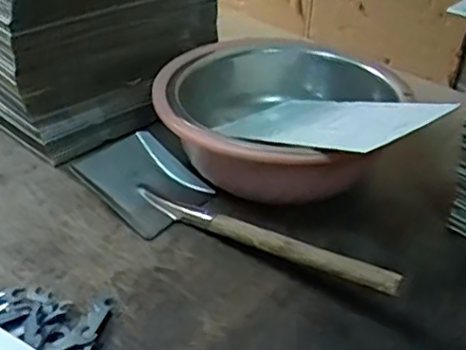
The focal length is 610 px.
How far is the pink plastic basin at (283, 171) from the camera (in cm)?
90.0
